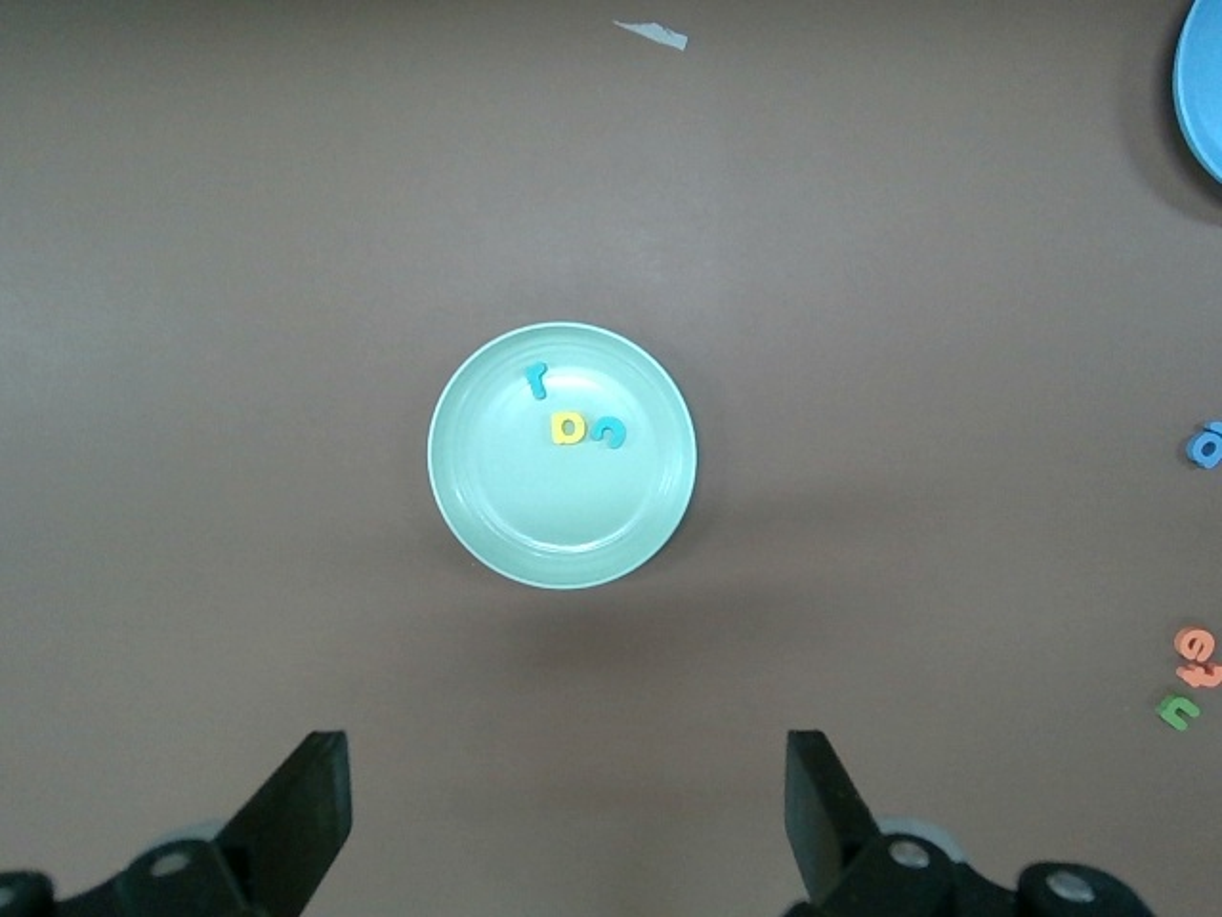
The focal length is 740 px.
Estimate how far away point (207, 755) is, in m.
0.61
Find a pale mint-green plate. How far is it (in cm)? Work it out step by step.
Location: (501, 526)
Opposite edges: (428, 456), (697, 456)
Size in pixels = 697 − 428 = 269 px
Physical size ≈ 19.9 cm
Depth = focal length × physical size ÷ size in pixels = 740 × 19.9 ÷ 269 = 54.7 cm
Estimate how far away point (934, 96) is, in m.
0.53
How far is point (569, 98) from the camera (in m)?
0.54
